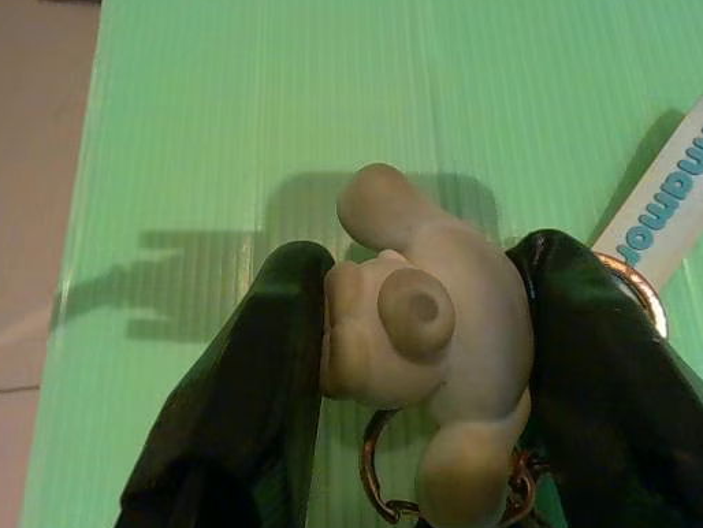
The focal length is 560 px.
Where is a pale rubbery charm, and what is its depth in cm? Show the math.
Pixel: (427, 320)
Edges: (325, 344), (532, 356)
Size in pixels = sqrt((532 - 325)^2 + (356 - 344)^2) = 207 px
Actual size: about 3.2 cm
Distance = focal length * actual size / size in pixels = 560 * 3.2 / 207 = 8.7 cm
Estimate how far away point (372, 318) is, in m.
0.086
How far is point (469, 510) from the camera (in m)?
0.080
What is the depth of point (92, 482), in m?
0.105
